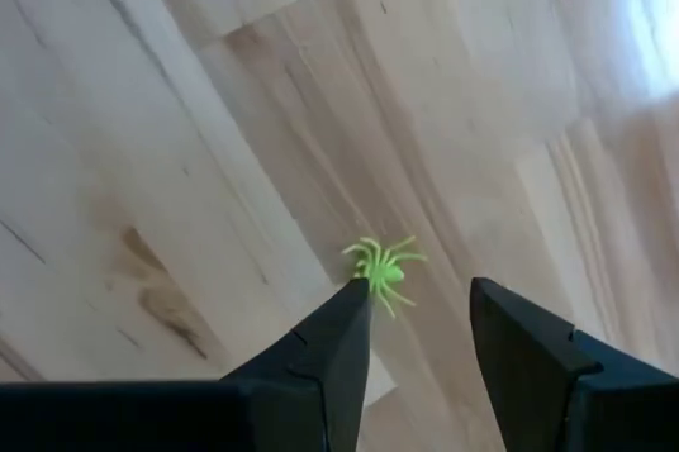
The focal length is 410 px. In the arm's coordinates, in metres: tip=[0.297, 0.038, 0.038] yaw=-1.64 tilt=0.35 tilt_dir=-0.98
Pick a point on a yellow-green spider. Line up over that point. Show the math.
Yellow-green spider: at (378, 261)
Spot straight below the gripper: (377, 254)
Offset right in the image ≈ 0.000 m
Offset up in the image ≈ -0.003 m
Image right, in the arm's axes = (cos(yaw), sin(yaw)) = (cos(-1.64), sin(-1.64)) = (-0.069, -0.998)
Image up, in the arm's axes = (-sin(yaw), cos(yaw)) = (0.998, -0.069)
Move = offset right × image right + offset up × image up = 0.000 × (-0.069, -0.998) + (-0.003) × (0.998, -0.069) = (-0.003, 0.000) m
Goal = tip + move = (0.297, 0.038) + (-0.003, 0.000) = (0.294, 0.038) m
Length of the move = √((-0.003)² + 0.000²) = 0.003 m
Already lined up (within 0.02 m)? 0.003 < 0.02, so yes
